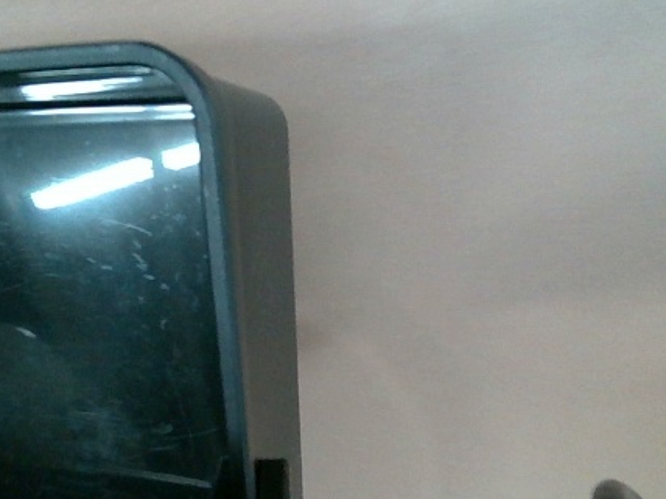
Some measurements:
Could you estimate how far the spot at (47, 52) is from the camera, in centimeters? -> 11.5
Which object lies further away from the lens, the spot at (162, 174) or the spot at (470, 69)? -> spot at (470, 69)
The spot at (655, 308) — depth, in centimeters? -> 28.4
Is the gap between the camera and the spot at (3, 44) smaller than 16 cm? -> No.
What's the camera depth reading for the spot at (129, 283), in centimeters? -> 21.0
